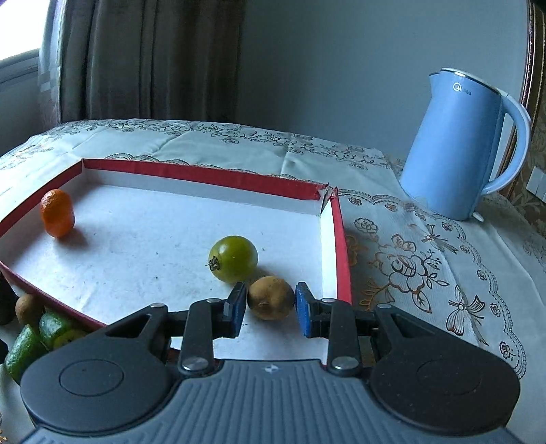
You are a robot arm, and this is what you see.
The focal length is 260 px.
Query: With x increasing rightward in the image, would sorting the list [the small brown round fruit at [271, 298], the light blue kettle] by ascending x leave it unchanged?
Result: yes
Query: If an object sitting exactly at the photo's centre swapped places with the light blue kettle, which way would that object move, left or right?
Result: right
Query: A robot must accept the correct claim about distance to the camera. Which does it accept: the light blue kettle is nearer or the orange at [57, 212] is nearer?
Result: the orange is nearer
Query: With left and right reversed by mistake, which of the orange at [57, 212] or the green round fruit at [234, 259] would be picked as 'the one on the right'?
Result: the orange
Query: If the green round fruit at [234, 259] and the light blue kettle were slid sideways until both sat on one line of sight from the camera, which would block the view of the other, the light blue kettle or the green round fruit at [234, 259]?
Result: the green round fruit
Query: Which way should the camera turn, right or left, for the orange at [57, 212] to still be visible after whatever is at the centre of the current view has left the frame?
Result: left
